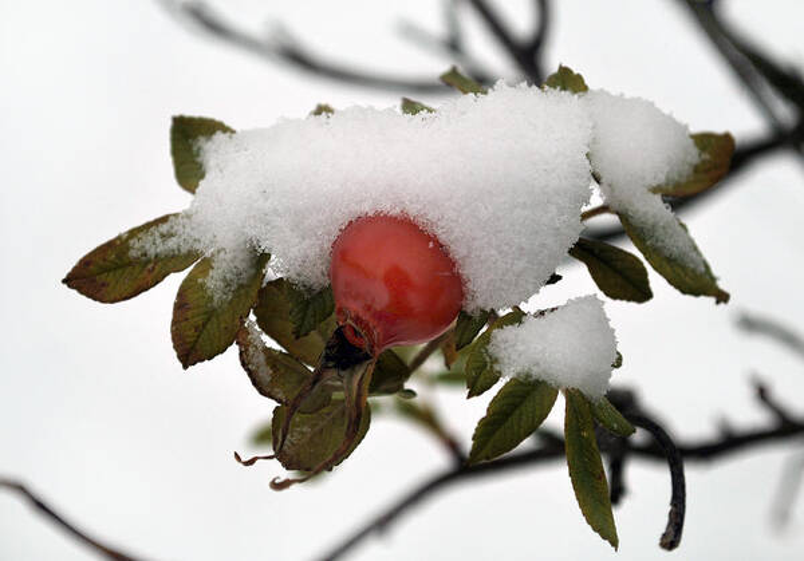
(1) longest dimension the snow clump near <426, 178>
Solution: 3.7 inches
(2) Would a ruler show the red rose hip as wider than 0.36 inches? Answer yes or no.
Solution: yes
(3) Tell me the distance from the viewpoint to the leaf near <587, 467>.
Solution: 8.7 inches
